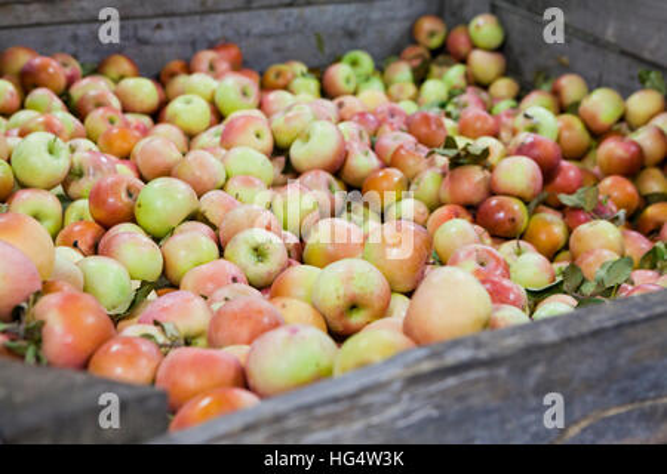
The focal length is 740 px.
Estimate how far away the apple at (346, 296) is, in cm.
185.8
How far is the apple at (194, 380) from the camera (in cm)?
147.9
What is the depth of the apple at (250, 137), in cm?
285.4
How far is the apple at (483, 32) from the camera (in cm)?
383.2
